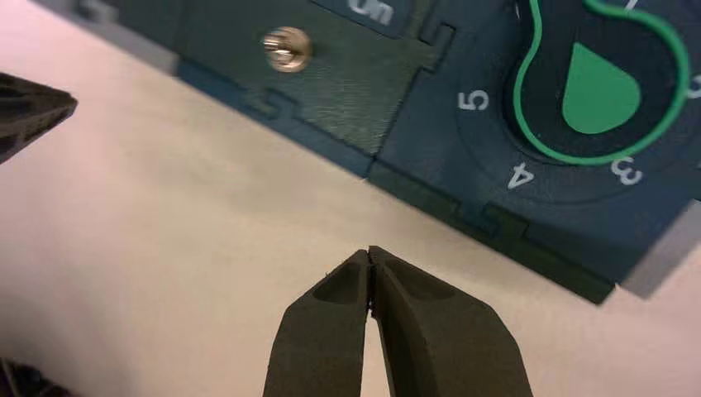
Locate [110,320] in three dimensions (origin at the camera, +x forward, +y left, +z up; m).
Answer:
(0.332, 0.227, -0.119)

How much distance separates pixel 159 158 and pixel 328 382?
259 millimetres

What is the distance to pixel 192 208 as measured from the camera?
276mm

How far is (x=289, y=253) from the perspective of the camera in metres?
0.26

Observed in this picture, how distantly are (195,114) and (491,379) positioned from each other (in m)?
0.25

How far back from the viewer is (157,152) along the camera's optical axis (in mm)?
274

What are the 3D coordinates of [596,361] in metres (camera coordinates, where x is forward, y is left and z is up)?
(0.216, -0.153, -0.102)

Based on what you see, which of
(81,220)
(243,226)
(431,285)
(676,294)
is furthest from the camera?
(81,220)

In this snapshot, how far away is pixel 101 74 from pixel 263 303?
0.22 metres

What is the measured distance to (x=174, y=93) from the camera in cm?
25.7

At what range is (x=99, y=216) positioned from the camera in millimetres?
306

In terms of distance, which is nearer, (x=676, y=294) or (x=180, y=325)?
(x=676, y=294)

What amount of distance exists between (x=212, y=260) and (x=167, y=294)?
6.3cm

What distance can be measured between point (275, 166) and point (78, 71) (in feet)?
0.60

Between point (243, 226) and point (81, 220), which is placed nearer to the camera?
point (243, 226)

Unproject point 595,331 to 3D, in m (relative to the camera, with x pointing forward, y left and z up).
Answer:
(0.212, -0.150, -0.082)

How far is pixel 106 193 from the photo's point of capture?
29.8cm

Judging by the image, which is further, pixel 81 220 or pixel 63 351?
pixel 63 351

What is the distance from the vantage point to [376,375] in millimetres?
260

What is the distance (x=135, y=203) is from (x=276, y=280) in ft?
0.45

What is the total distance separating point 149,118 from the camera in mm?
269

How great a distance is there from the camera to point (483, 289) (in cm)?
22.6

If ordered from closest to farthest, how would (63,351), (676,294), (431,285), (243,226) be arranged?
(431,285), (676,294), (243,226), (63,351)
